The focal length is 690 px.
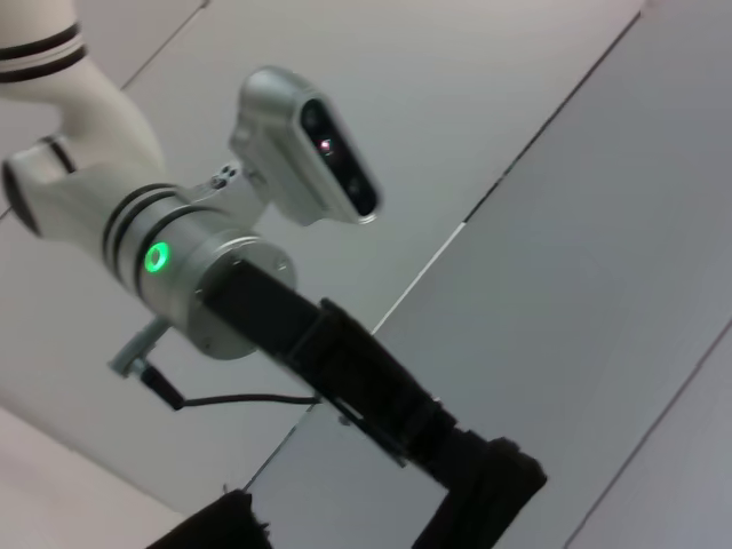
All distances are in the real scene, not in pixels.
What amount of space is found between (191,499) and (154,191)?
0.59 m

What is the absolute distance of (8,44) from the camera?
36.3 centimetres

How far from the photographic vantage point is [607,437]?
1.880ft

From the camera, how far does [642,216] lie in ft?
2.34

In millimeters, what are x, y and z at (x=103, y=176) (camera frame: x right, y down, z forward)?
(-141, -52, 365)

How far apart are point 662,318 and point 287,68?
0.48 m

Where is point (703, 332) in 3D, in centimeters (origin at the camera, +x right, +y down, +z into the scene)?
(27.4, 4.7, 58.1)

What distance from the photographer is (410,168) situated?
0.87 meters

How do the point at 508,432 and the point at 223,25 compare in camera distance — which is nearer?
the point at 508,432

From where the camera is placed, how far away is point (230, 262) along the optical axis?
29.4 cm

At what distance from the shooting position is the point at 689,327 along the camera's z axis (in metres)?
0.59

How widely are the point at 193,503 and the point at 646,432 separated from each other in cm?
53.1

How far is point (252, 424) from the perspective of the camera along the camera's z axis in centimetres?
84.4

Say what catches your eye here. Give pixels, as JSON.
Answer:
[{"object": "bag", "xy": [219, 530]}]

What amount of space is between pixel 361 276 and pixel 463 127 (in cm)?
23.3

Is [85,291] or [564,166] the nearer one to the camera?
[85,291]

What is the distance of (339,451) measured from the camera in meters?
0.78

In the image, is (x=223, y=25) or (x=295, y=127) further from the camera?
(x=223, y=25)
